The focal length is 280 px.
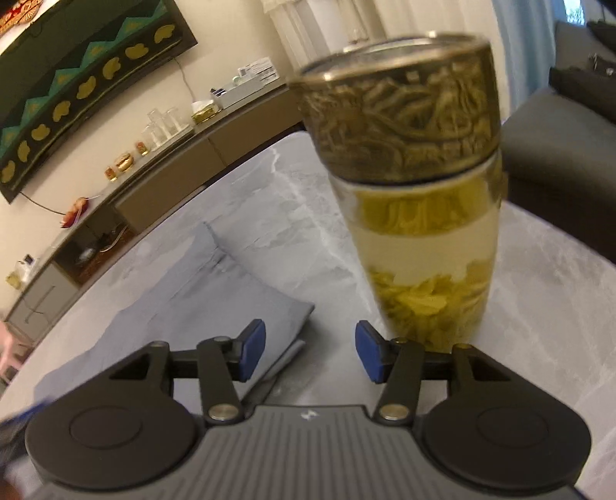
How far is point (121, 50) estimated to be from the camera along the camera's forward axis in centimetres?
97.3

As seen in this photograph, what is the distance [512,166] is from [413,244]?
0.54 m

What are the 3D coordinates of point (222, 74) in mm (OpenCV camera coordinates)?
(-518, -1155, 1427)

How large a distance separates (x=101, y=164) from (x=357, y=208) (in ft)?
6.03

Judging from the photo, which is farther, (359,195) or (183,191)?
(183,191)

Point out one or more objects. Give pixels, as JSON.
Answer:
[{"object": "garment", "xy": [200, 292]}]

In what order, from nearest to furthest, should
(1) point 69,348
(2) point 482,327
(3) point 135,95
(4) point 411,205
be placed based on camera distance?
(4) point 411,205, (2) point 482,327, (1) point 69,348, (3) point 135,95

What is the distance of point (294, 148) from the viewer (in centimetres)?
44.0

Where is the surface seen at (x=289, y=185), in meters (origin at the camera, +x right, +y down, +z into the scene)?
(-0.024, -0.100, 0.358)

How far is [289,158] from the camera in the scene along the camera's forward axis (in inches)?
16.59

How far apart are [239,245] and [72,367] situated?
12.28 inches

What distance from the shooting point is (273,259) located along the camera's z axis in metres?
0.27

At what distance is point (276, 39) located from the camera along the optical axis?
144.7cm

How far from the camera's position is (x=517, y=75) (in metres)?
0.82

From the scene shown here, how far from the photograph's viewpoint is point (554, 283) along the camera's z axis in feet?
0.45

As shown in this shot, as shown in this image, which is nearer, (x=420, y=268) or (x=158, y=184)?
(x=420, y=268)

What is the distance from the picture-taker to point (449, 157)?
0.06 m

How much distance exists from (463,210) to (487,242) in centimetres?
2.3
